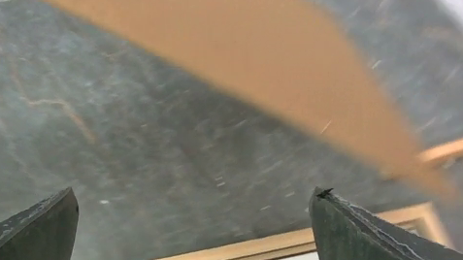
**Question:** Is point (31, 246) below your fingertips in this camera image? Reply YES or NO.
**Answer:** YES

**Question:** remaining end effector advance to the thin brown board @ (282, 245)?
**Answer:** ~0.113m

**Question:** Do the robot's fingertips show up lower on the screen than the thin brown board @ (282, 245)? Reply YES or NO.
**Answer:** NO

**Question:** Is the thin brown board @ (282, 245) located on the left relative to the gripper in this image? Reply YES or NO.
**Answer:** NO

